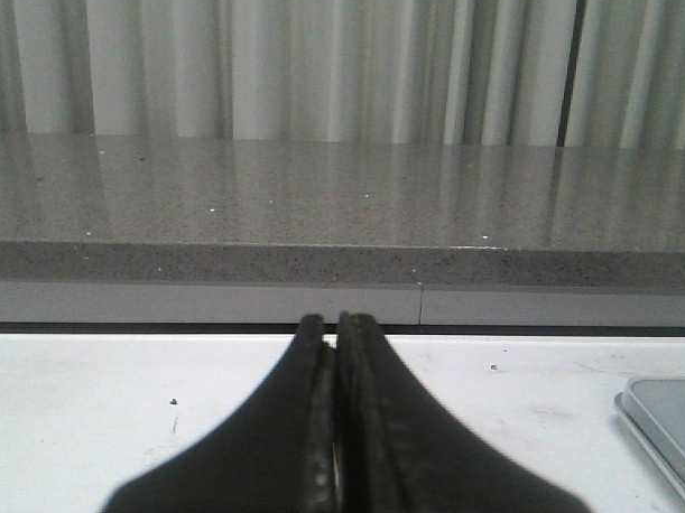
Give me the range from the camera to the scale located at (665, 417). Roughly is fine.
roughly 388 millimeters
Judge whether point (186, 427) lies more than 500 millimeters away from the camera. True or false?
false
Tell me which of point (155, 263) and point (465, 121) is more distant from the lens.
point (465, 121)
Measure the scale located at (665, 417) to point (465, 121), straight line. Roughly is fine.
roughly 859 millimeters
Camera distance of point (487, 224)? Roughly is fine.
roughly 606 millimeters
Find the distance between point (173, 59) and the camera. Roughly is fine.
roughly 1049 millimeters
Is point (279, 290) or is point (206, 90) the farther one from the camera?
point (206, 90)
